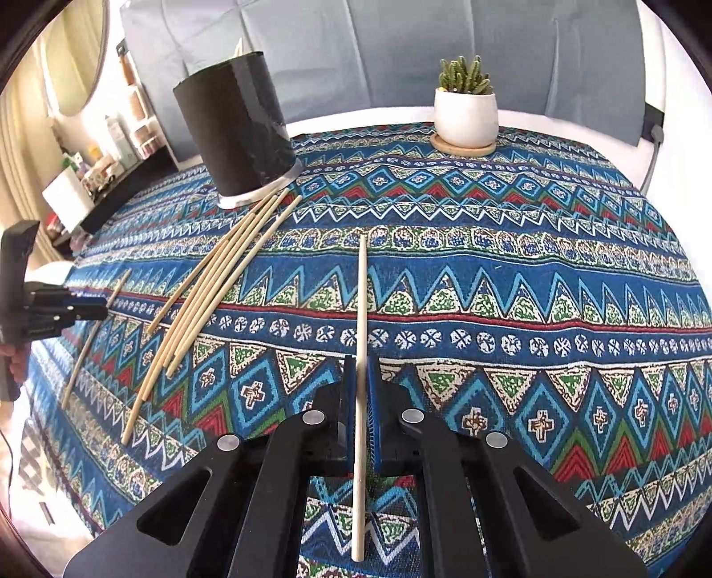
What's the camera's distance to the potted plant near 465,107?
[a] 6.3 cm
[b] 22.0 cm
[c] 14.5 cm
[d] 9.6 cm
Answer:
b
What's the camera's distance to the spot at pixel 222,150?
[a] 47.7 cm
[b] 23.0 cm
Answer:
b
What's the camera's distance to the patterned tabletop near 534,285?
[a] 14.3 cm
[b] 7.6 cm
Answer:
a
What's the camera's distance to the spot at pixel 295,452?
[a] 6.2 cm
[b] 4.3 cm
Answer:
a
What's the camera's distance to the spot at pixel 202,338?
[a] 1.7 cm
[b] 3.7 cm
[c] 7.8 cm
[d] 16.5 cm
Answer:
d
